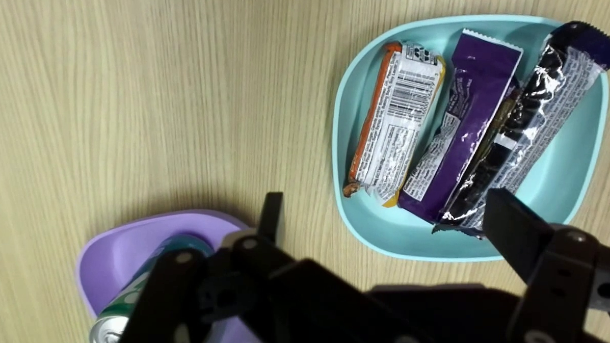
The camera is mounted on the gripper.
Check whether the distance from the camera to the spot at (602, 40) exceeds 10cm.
Yes.
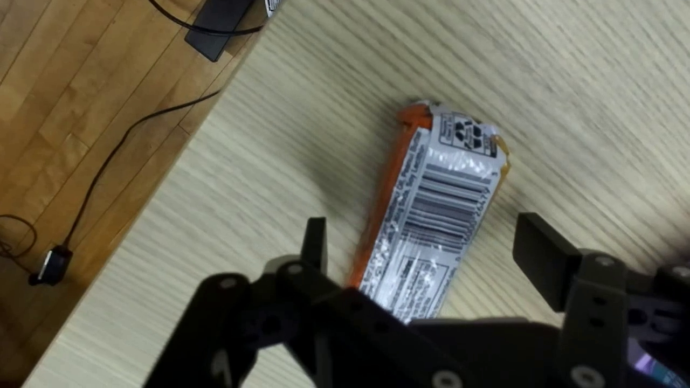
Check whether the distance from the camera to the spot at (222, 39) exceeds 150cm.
No.
